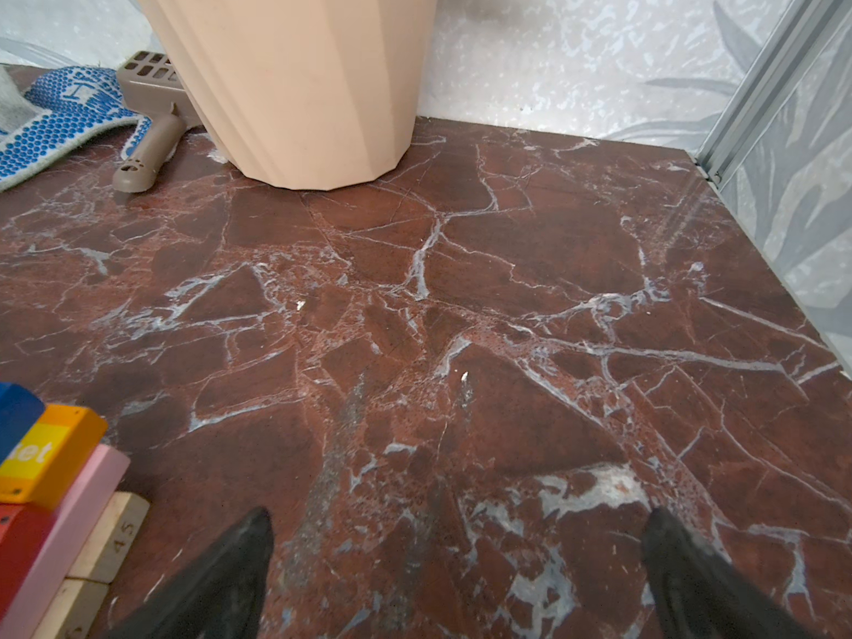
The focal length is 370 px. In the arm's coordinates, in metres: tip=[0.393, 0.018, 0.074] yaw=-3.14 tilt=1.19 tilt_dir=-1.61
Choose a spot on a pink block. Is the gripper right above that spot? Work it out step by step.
Pink block: pixel (81, 507)
Where the gripper would land: (431, 572)
Gap right in the picture ≈ -0.114 m
Gap up in the picture ≈ 0.010 m
Picture right, in the arm's axes = (cos(yaw), sin(yaw)) = (cos(-3.14), sin(-3.14)) = (-1.000, -0.002)
Picture up, in the arm's axes = (-sin(yaw), cos(yaw)) = (0.002, -1.000)
Move = gap right × picture right + gap up × picture up = -0.114 × (-1.000, -0.002) + 0.010 × (0.002, -1.000) = (0.114, -0.010) m
New position = tip + move = (0.393, 0.018) + (0.114, -0.010) = (0.507, 0.008) m
Distance to move = √(0.114² + (-0.010)²) = 0.114 m
Lined up (within 0.02 m)? 0.114 ≥ 0.02, so no
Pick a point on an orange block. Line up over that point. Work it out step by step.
Orange block: pixel (37, 473)
Where the gripper would land: (431, 572)
Gap right in the picture ≈ -0.118 m
Gap up in the picture ≈ 0.014 m
Picture right, in the arm's axes = (cos(yaw), sin(yaw)) = (cos(-3.14), sin(-3.14)) = (-1.000, -0.002)
Picture up, in the arm's axes = (-sin(yaw), cos(yaw)) = (0.002, -1.000)
Move = gap right × picture right + gap up × picture up = -0.118 × (-1.000, -0.002) + 0.014 × (0.002, -1.000) = (0.118, -0.014) m
New position = tip + move = (0.393, 0.018) + (0.118, -0.014) = (0.511, 0.004) m
Distance to move = √(0.118² + (-0.014)²) = 0.119 m
Lined up before moving (within 0.02 m)? 0.119 ≥ 0.02, so no
